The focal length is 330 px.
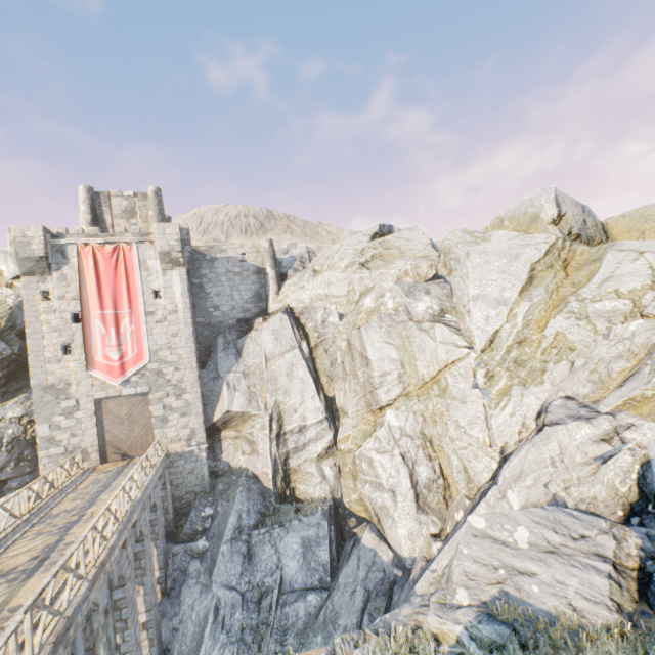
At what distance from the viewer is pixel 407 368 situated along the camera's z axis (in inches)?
707

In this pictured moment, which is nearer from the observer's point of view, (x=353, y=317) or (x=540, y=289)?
(x=540, y=289)

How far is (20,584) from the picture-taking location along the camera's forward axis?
9.08 metres

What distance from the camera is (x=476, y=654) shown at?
217 inches

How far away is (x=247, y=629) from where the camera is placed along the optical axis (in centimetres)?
1515

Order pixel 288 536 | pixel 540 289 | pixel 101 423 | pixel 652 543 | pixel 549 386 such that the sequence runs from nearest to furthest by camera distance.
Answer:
pixel 652 543 < pixel 549 386 < pixel 540 289 < pixel 288 536 < pixel 101 423

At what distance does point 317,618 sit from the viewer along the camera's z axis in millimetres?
14602

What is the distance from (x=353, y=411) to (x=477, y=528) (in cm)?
1240

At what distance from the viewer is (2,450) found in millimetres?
19281

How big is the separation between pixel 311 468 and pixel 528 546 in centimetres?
1427

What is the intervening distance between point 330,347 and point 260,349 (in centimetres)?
513

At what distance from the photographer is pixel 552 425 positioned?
11.2 m

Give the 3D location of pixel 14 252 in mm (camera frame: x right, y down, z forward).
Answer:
(-18109, -4357, 18969)

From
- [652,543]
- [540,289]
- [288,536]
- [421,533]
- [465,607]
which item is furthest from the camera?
[288,536]

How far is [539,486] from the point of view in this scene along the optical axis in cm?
1033

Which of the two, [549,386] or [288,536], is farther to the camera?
[288,536]

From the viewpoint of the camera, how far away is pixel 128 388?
2056cm

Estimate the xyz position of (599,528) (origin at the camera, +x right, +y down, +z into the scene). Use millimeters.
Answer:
(6181, 4574, 7449)

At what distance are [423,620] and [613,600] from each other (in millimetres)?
3526

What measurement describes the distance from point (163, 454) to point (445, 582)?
713 inches

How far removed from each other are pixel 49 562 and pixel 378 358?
15.5 m

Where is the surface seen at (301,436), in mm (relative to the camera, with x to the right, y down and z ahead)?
(-1652, 6901, 20734)

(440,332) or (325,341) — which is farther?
(325,341)
